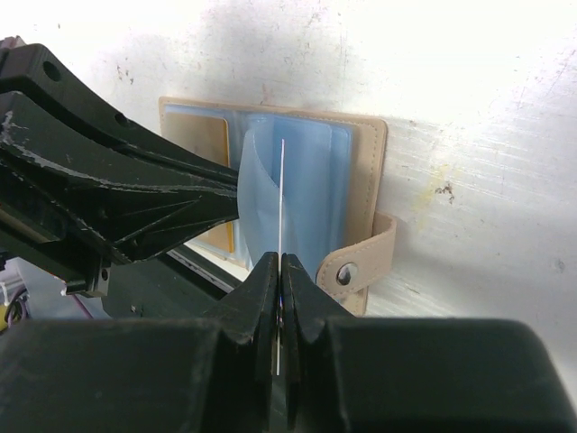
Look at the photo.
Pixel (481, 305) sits 146 millimeters from the camera.
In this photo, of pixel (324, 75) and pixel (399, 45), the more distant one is pixel (324, 75).
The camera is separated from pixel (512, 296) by 137 millimeters.
